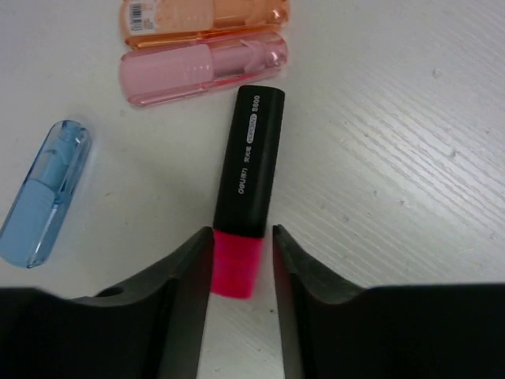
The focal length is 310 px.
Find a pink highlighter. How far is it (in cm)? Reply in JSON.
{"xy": [156, 75], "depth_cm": 15.4}
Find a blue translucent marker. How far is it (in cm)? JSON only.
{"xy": [28, 232], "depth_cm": 16.7}
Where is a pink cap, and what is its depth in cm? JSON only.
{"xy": [237, 254], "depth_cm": 15.1}
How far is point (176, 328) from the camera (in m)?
0.072
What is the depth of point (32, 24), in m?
0.173
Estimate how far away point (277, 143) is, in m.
0.154
